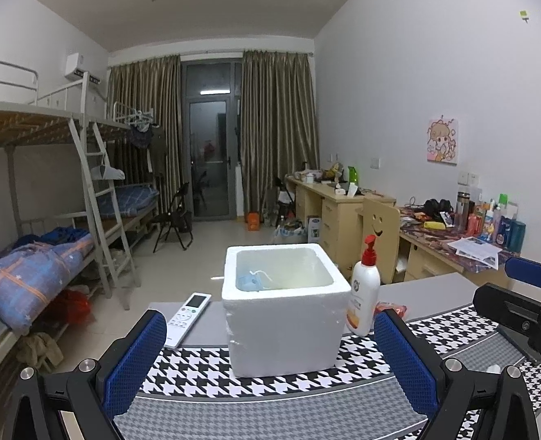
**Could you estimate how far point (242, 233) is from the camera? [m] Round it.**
3.44 meters

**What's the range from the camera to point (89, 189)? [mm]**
1378 millimeters

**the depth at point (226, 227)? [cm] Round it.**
368 centimeters

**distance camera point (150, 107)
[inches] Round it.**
129 inches

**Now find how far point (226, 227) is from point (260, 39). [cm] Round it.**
309 centimeters

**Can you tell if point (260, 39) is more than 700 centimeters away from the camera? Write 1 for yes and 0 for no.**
0

